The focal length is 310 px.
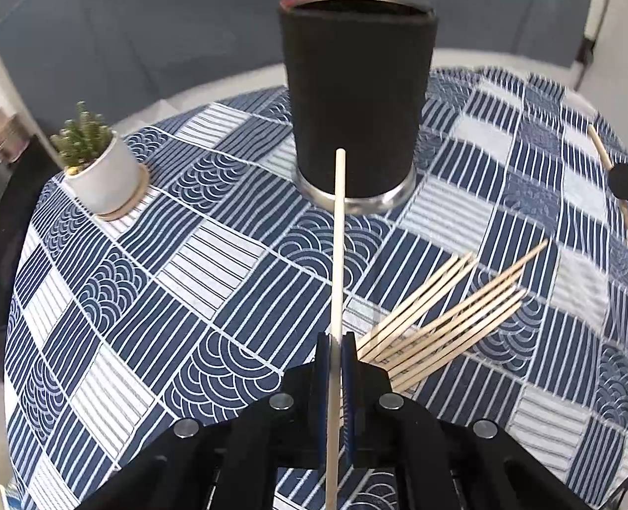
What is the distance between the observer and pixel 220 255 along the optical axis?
247 millimetres

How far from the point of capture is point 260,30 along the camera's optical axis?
1.170 feet

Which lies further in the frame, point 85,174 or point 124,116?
point 124,116

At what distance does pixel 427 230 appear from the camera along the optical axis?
0.800ft

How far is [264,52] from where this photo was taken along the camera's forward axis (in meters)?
0.392

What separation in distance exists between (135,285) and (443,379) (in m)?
0.260

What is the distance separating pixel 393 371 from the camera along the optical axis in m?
0.187

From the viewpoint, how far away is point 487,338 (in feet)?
0.630

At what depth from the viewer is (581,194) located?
25.6 cm

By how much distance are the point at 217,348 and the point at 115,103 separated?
0.435 meters

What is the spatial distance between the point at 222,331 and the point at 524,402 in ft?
0.755

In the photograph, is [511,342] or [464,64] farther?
[464,64]

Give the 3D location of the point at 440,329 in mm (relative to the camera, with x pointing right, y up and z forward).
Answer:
(89, -53, 199)

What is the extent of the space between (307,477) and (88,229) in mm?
330

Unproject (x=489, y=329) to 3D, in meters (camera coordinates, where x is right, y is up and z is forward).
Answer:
(0.130, -0.054, 0.194)

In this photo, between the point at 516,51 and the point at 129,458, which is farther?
the point at 516,51

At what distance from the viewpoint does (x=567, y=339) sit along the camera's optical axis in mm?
180

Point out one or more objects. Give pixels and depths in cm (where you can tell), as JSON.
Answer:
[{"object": "potted plant", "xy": [101, 167], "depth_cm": 23.2}, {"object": "black holder", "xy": [356, 107], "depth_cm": 17.7}, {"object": "single chopstick", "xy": [336, 261]}, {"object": "blue patterned tablecloth", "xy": [215, 261], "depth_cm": 24.4}]
